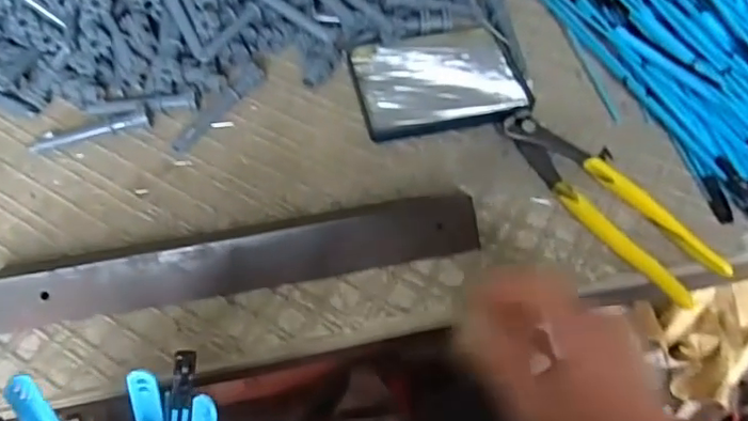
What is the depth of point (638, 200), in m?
0.41
